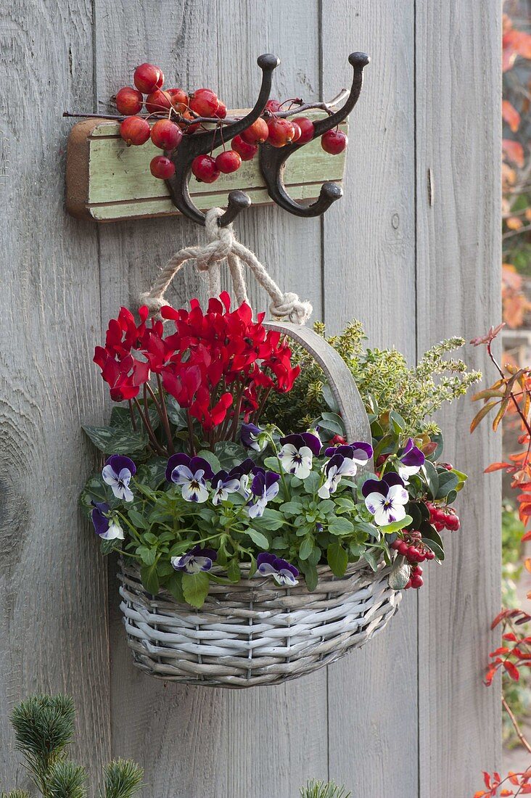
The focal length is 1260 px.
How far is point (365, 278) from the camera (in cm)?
150.8
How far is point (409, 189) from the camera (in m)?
1.556
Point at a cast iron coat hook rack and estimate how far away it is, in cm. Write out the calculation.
Position in the image: (267, 153)
Opposite edges: (174, 204), (369, 61)
Span in pixels = sqrt((369 - 174)**2 + (204 - 61)**2) = 242 px
Physical span ~ 23.8 cm
Distance = focal length * physical span / span in pixels = 1260 * 23.8 / 242 = 123.9 cm
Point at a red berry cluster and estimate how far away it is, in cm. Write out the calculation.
Position in the image: (204, 112)
Opposite edges: (117, 109), (344, 149)
Span in pixels = sqrt((344 - 117)**2 + (149 - 109)**2) = 230 px
Physical span ~ 21.9 cm
Distance = focal length * physical span / span in pixels = 1260 * 21.9 / 230 = 120.0 cm
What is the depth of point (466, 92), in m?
1.617
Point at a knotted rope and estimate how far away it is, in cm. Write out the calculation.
Position in the image: (213, 268)
Opposite edges: (170, 258), (310, 305)
Span in pixels = sqrt((310 - 170)**2 + (305 - 258)**2) = 148 px
Physical span ~ 14.2 cm
Distance = focal length * physical span / span in pixels = 1260 * 14.2 / 148 = 120.9 cm
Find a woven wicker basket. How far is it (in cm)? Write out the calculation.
Position in the image: (262, 606)
Opposite edges: (202, 683), (368, 421)
Span in pixels = sqrt((368 - 202)**2 + (683 - 421)**2) = 310 px
Physical span ~ 27.9 cm
Distance = focal length * physical span / span in pixels = 1260 * 27.9 / 310 = 113.4 cm
